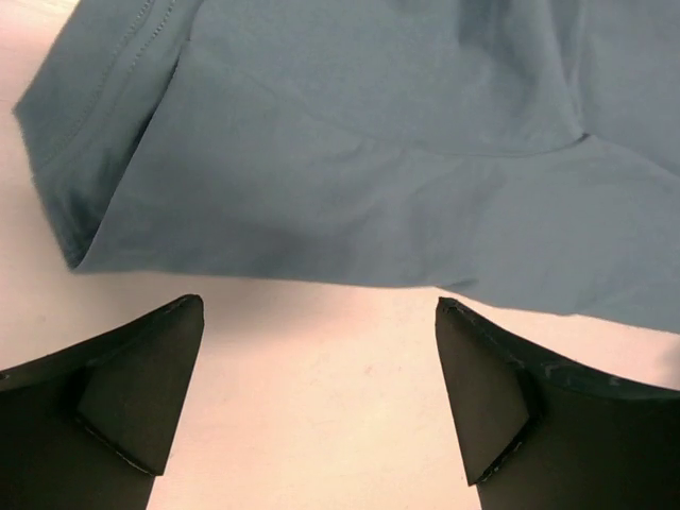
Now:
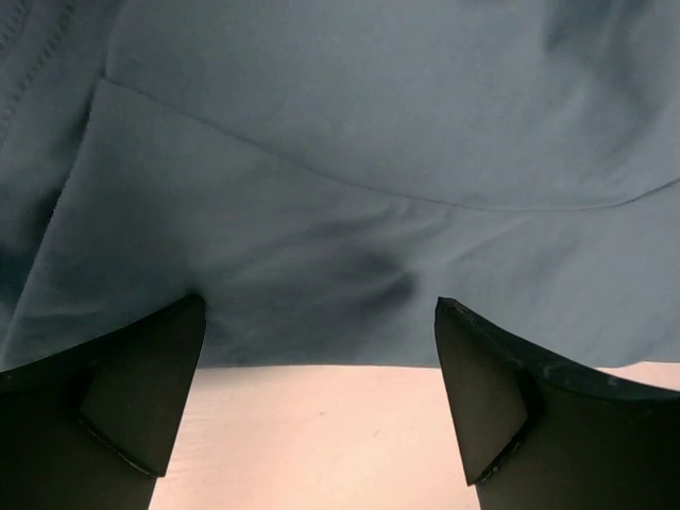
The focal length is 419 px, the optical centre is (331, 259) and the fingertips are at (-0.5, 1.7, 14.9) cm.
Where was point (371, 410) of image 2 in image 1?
[359, 344]
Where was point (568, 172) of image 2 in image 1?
[489, 128]
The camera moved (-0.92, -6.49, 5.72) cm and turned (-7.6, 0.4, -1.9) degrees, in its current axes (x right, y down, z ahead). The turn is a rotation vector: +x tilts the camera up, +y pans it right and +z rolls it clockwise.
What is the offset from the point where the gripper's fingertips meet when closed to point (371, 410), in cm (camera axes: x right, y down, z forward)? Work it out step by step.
In image 1: (359, 344)
Lens distortion: small
With the camera's turn undone = (359, 344) rotated by (7.6, -0.4, 1.9) degrees = (354, 288)
Parallax in y = 288 - 410 = -122 px
Pixels from centre = 288 - 259 = 29 px
Depth = (focal length · move down - pixels from centre · move ahead) / parallax = (419 · (-6.49) - 29 · 5.72) / (-122) = (-2719.31 - 165.88) / (-122) = -2885.19 / (-122) = 23.6 cm
Right of the camera = (x - centre x) · depth / focal length = (371 - 331) · 23.6 / 419 = 2.3 cm
Down from the camera = (y - centre y) · depth / focal length = (410 - 259) · 23.6 / 419 = 8.5 cm
Offset = (right, down, depth) - fingertips = (2.3, 8.5, 23.6) - (-0.5, 1.7, 14.9) = (2.8, 6.8, 8.7) cm
Would the fingertips close on that exact spot? no
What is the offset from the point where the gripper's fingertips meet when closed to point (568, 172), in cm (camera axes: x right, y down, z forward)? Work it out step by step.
In image 1: (489, 128)
Lens distortion: small
With the camera's turn undone = (489, 128) rotated by (7.6, -0.4, 1.9) degrees = (499, 70)
Parallax in y = 70 - 172 = -102 px
Pixels from centre = 70 - 259 = -189 px
Depth = (focal length · move down - pixels from centre · move ahead) / parallax = (419 · (-6.49) - (-189) · 5.72) / (-102) = (-2719.31 - (-1081.08)) / (-102) = -1638.23 / (-102) = 16.1 cm
Right of the camera = (x - centre x) · depth / focal length = (568 - 331) · 16.1 / 419 = 9.1 cm
Down from the camera = (y - centre y) · depth / focal length = (172 - 259) · 16.1 / 419 = -3.3 cm
Offset = (right, down, depth) - fingertips = (9.1, -3.3, 16.1) - (-0.5, 1.7, 14.9) = (9.6, -5.0, 1.2) cm
Would the fingertips close on that exact spot? no
